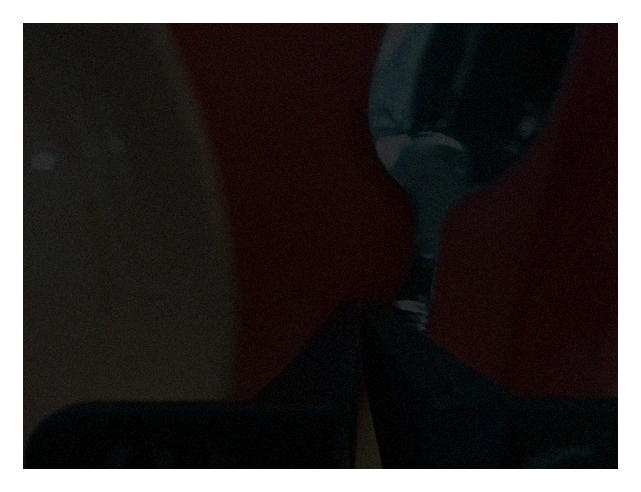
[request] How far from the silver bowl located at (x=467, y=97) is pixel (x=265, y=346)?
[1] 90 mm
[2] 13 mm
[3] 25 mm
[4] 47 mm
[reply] [1]
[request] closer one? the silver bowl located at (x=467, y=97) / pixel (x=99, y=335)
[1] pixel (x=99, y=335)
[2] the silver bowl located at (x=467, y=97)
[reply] [2]
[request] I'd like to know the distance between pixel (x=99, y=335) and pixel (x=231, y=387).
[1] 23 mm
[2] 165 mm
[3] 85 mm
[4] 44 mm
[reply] [4]
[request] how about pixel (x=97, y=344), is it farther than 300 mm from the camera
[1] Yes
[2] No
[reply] [2]
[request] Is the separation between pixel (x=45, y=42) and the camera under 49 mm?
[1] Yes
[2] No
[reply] [2]
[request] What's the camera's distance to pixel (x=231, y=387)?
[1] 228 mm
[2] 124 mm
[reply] [2]
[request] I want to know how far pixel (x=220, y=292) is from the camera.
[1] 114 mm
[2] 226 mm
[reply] [1]
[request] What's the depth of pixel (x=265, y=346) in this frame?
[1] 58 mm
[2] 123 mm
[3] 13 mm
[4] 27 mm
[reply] [2]
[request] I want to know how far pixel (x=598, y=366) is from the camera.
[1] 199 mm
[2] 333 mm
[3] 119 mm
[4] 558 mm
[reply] [3]
